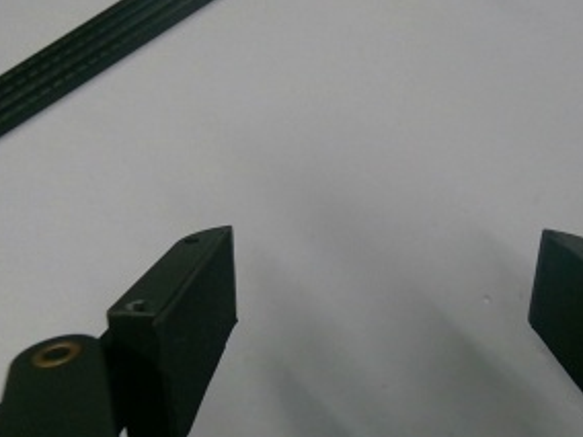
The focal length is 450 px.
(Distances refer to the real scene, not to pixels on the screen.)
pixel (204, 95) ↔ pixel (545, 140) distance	121 millimetres.
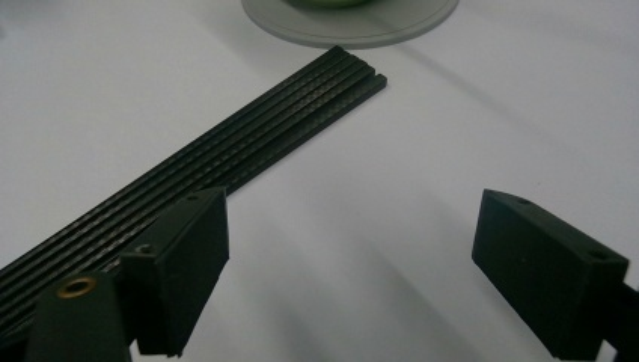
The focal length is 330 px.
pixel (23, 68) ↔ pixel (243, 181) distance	178 millimetres.
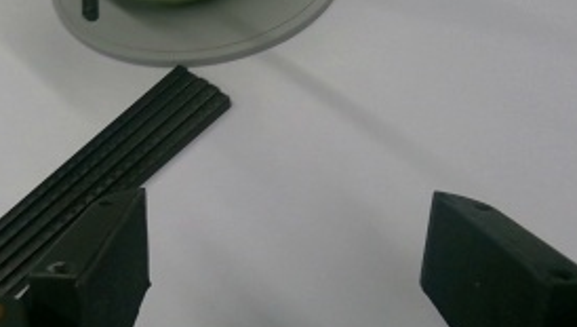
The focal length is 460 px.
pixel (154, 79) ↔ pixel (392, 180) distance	114 millimetres.
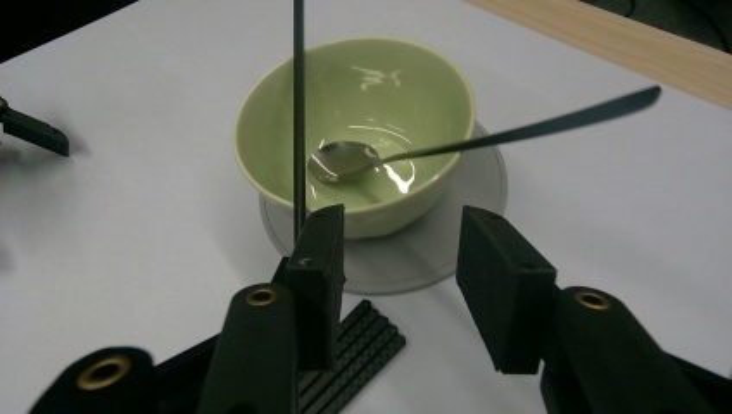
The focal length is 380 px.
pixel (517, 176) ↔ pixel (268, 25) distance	279 millimetres.
